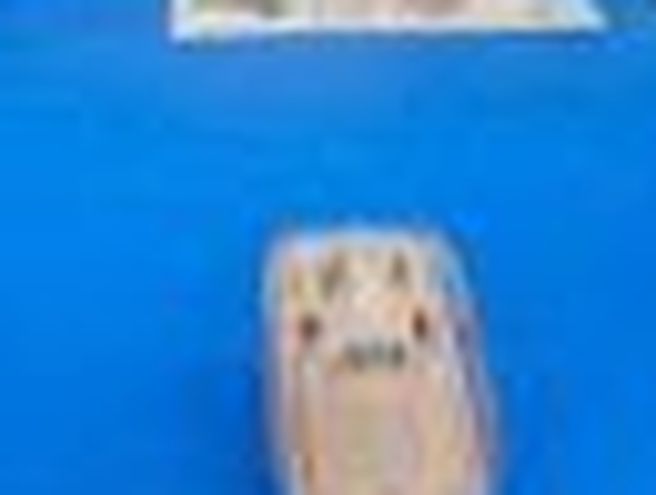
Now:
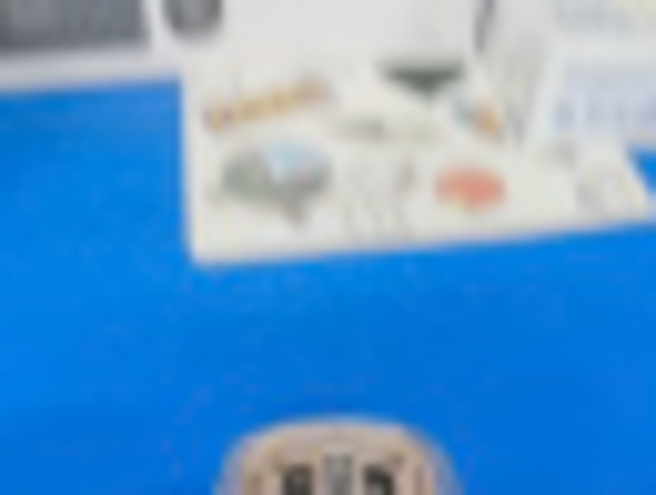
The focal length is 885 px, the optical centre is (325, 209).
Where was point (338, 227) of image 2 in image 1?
[306, 22]
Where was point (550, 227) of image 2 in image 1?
[502, 33]
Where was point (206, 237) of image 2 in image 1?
[186, 25]
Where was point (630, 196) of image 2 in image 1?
[580, 15]
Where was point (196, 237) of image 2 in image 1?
[177, 26]
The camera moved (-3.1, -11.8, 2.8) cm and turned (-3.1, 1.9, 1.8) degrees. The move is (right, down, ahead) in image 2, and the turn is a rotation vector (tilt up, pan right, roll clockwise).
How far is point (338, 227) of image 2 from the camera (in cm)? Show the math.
Match in image 1: (306, 22)
Lens distortion: small
With the camera's turn undone = (306, 22) rotated by (3.1, -1.9, -1.8) degrees = (269, -28)
Parallax in y = -28 − 227 = -255 px
Pixels from centre = -28 − 209 = -237 px
Depth = (focal length × move down − pixels from centre × move ahead) / parallax = (885 × (-11.8) − (-237) × 2.8) / (-255) = (-10443 − (-663.6)) / (-255) = -9779.4 / (-255) = 38.4 cm
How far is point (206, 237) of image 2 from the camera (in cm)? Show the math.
Match in image 1: (186, 25)
Lens distortion: small
With the camera's turn undone = (186, 25) rotated by (3.1, -1.9, -1.8) degrees = (147, -22)
Parallax in y = -22 − 237 = -259 px
Pixels from centre = -22 − 209 = -231 px
Depth = (focal length × move down − pixels from centre × move ahead) / parallax = (885 × (-11.8) − (-231) × 2.8) / (-259) = (-10443 − (-646.8)) / (-259) = -9796.2 / (-259) = 37.8 cm
